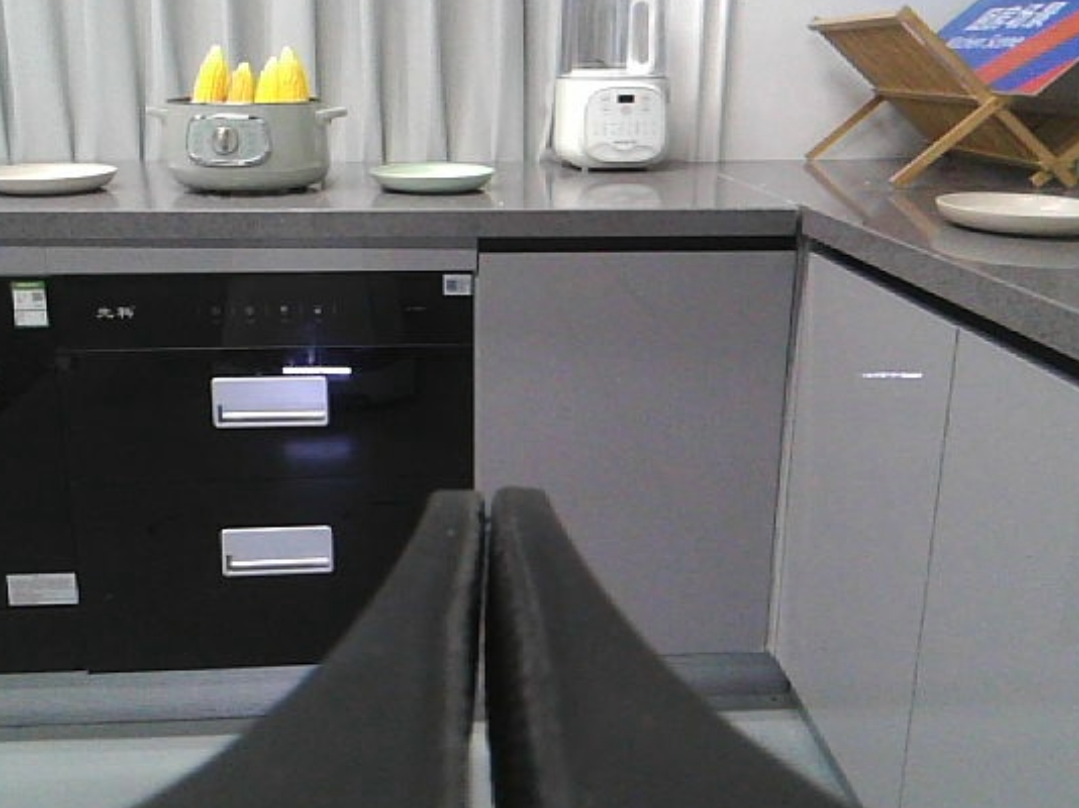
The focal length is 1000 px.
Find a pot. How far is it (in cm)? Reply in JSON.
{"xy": [219, 144], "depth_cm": 143.1}
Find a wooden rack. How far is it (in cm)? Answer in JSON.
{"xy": [910, 71], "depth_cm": 168.5}
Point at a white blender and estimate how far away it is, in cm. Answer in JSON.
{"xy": [609, 87], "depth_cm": 176.3}
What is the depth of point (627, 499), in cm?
151.6
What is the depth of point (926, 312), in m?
1.080
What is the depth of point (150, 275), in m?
1.383
